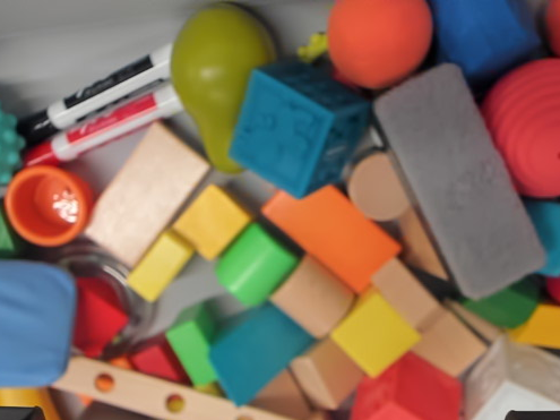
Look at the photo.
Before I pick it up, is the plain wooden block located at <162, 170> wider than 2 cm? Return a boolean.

True

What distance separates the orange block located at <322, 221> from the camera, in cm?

Close to 38.7 cm.

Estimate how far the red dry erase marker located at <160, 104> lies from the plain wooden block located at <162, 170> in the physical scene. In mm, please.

Approximately 42 mm.

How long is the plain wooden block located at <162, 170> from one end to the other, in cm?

I'd say 8.9 cm.

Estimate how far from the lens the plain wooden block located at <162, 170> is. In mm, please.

Its depth is about 378 mm.

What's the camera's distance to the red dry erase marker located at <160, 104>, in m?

I'd estimate 0.373 m.

